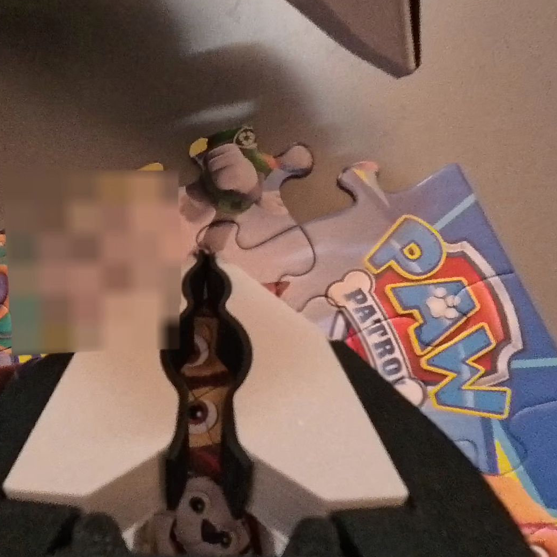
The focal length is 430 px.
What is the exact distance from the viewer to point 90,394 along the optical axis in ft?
0.246

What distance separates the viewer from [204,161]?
0.166 metres

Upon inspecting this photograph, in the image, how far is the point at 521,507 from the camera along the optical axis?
0.149 meters

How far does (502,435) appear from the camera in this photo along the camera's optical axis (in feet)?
0.502

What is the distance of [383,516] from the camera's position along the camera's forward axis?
2.52 inches

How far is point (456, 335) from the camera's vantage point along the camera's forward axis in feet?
0.519

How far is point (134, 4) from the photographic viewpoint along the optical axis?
0.580 ft

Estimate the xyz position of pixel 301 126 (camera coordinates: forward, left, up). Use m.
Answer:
(0.170, -0.006, 0.058)

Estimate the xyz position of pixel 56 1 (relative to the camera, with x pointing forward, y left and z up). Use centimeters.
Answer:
(17.6, 9.7, 11.9)

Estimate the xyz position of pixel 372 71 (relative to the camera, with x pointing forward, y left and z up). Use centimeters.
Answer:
(17.4, -3.3, 7.8)

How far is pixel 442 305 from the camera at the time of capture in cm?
16.0

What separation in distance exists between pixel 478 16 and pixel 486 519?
0.177 metres

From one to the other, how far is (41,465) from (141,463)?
1.6cm

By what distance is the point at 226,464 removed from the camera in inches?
3.04
